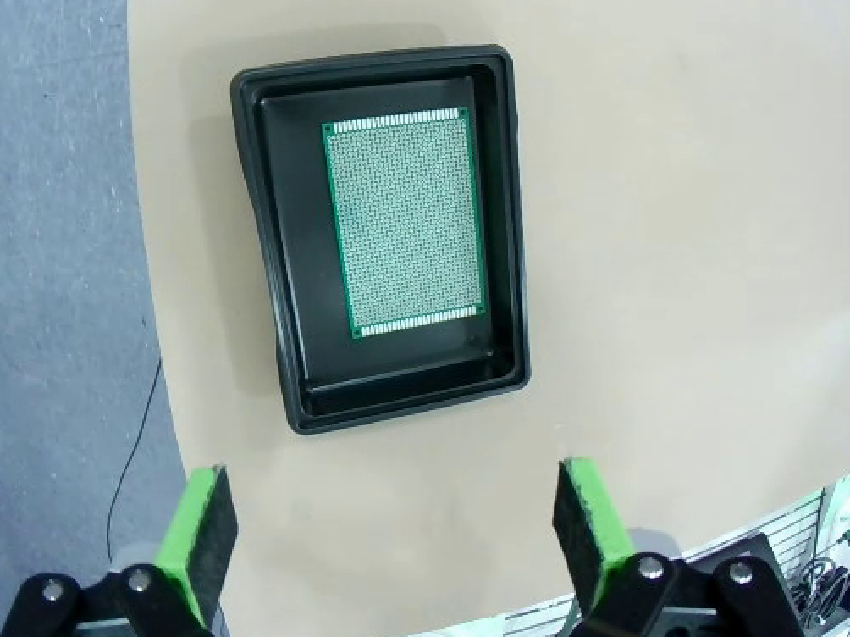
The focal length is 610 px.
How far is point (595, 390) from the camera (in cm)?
39.5
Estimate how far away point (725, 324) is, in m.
0.412
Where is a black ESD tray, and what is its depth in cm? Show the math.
Pixel: (344, 380)
Endpoints: (367, 54), (415, 412)
Apparent size = √((415 - 367)² + (412 - 54)²) = 361 px
Actual size ≈ 19.1 cm
Depth = focal length × actual size / apparent size = 610 × 19.1 / 361 = 32.3 cm
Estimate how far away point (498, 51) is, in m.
0.286
